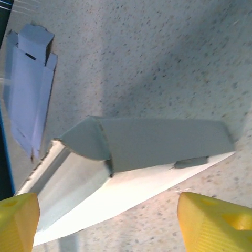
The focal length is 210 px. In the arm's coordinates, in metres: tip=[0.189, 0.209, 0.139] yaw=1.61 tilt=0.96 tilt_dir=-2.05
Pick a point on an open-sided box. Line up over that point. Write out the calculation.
Open-sided box: pixel (157, 139)
Going straight down, the gripper lands at: (225, 163)
Error right in the image ≈ 0.000 m
Error up in the image ≈ 0.027 m
Image right, in the arm's axes = (cos(yaw), sin(yaw)) = (cos(1.61), sin(1.61)) = (-0.039, 0.999)
Image up, in the arm's axes = (-sin(yaw), cos(yaw)) = (-0.999, -0.039)
Move = error right · image right + error up · image up = 0.000 · (-0.039, 0.999) + 0.027 · (-0.999, -0.039) = (-0.027, -0.001) m
Goal = tip + move = (0.189, 0.209) + (-0.027, -0.001) = (0.162, 0.208) m
Distance to move = √((-0.027)² + (-0.001)²) = 0.027 m
Already lined up (within 0.02 m)? 0.027 ≥ 0.02, so no
